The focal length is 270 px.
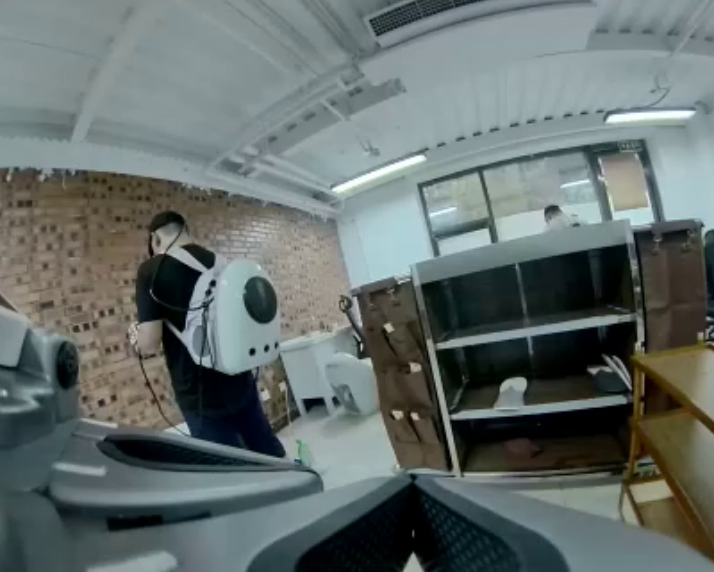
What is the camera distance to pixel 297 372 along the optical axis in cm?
272.2

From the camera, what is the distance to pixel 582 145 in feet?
9.44

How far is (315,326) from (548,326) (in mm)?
2941

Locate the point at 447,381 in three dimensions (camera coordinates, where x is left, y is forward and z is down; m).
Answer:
(-0.356, 0.991, 0.380)

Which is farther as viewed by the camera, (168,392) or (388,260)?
(388,260)

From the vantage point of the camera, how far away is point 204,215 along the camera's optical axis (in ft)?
8.26

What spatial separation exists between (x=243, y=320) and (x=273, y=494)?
927mm

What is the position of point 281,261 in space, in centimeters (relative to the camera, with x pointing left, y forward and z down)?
(88.1, 324.2, -28.9)

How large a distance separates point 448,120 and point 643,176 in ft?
9.23

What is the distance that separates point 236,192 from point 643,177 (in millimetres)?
5103

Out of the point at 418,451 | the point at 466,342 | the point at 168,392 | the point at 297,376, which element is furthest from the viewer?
the point at 297,376

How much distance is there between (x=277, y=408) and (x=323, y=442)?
81.9 centimetres

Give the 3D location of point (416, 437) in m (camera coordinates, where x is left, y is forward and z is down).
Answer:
(-0.239, 1.015, 0.644)

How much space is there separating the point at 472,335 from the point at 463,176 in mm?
3522

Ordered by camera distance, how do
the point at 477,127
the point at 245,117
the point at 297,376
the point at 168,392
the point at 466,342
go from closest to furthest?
the point at 466,342
the point at 168,392
the point at 245,117
the point at 297,376
the point at 477,127

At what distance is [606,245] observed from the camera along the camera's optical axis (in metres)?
0.62

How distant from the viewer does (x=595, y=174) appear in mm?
2816

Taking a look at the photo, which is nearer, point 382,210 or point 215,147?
point 215,147

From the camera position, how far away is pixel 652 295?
562 mm

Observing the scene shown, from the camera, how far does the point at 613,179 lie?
8.817 feet

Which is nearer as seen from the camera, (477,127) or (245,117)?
(245,117)

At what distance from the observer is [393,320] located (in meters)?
1.04

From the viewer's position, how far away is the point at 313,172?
11.519ft
